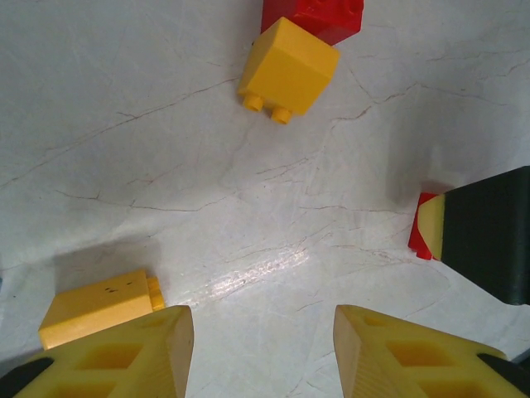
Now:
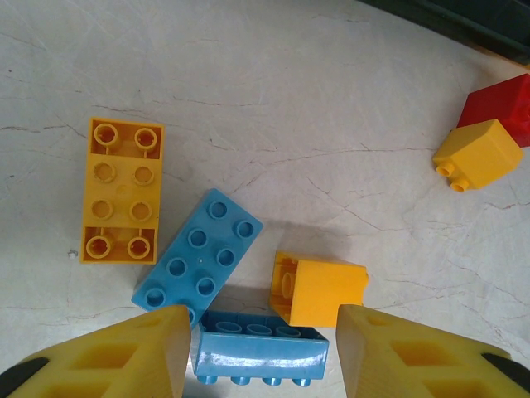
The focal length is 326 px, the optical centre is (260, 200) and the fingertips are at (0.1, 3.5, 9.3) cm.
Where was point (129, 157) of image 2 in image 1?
out of view
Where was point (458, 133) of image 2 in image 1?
[256, 47]
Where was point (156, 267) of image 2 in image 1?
out of view
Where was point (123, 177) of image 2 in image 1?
out of view
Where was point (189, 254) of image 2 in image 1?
out of view
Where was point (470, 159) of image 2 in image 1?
[272, 83]
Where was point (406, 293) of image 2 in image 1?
[256, 266]
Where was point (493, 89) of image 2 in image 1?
out of view
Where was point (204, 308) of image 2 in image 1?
out of view
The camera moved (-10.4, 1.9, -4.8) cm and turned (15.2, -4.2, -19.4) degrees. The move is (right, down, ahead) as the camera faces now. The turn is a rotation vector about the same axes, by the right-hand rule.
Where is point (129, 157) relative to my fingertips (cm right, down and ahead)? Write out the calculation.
Same point in image 1: out of view, so can't triangulate
Estimated depth: about 14.3 cm
Right of the camera = (x - centre x) * depth / focal length = (129 - 260) * 14.3 / 326 = -5.7 cm
Down from the camera = (y - centre y) * depth / focal length = (157 - 200) * 14.3 / 326 = -1.9 cm
From the fingertips = (right, down, depth) - fingertips = (-5.7, -1.9, 14.3) - (0.1, 3.5, 9.3) = (-5.8, -5.4, 5.0) cm
Between the fingers? no
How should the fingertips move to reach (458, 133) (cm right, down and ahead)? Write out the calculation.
Same point in image 1: (256, 47)
Lens distortion: small
With the camera's turn undone = (256, 47) rotated by (-15.2, 4.2, 19.4) degrees = (312, 151)
Parallax in x = 312 - 458 = -146 px
Pixels from centre = 312 - 260 = 52 px
Depth = (focal length * move right - pixels from centre * move ahead) / parallax = (326 * (-10.4) - 52 * (-4.8)) / (-146) = (-3390.4 - (-249.6)) / (-146) = -3140.8 / (-146) = 21.5 cm
Right of the camera = (x - centre x) * depth / focal length = (458 - 260) * 21.5 / 326 = 13.1 cm
Down from the camera = (y - centre y) * depth / focal length = (133 - 200) * 21.5 / 326 = -4.4 cm
From the fingertips = (right, down, depth) - fingertips = (13.1, -4.4, 21.5) - (0.1, 3.5, 9.3) = (13.0, -7.9, 12.2) cm
Between the fingers? no
